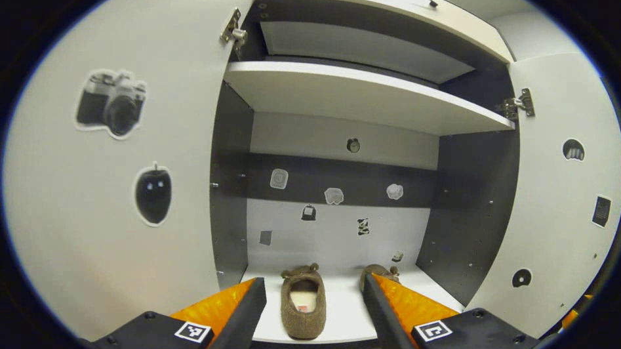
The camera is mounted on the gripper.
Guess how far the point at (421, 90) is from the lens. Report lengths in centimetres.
26.1 cm
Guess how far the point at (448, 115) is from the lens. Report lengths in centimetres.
32.7 cm
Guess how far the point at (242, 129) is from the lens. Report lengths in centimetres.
41.3 cm
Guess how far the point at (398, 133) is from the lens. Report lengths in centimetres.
52.3 cm
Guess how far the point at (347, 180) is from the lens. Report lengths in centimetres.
52.5 cm
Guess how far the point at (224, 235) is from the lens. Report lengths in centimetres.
33.4 cm
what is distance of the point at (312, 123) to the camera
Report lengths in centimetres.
50.6 cm
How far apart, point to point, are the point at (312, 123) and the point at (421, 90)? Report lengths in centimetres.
29.4 cm
